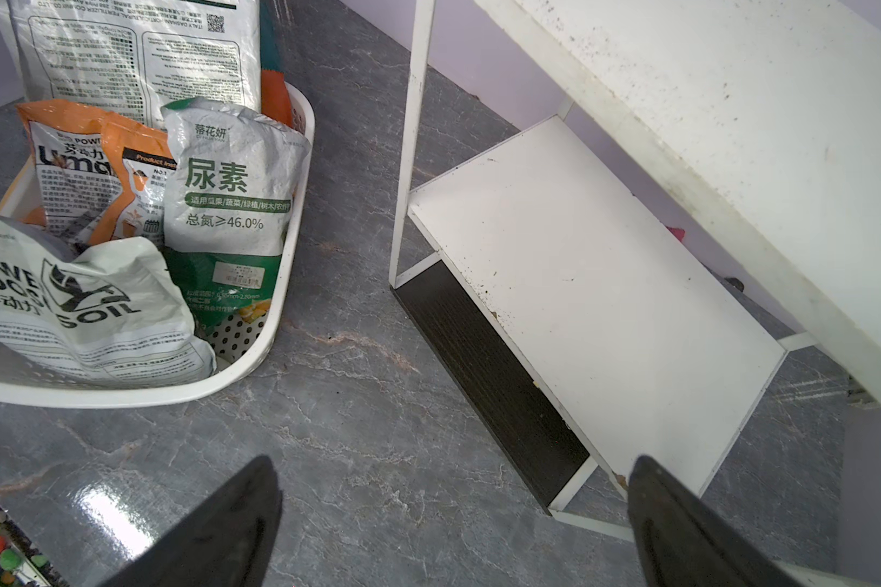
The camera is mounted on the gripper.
For the basket seen at 48,391 to reach the bag seen at 239,156, which vertical direction in the image does it need to move? Answer in JSON.
Answer: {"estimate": "up"}
Compared with the basket seen at 48,391, is the bag seen at 239,156 further right or left in the photo? Answer in JSON.
Answer: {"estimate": "right"}
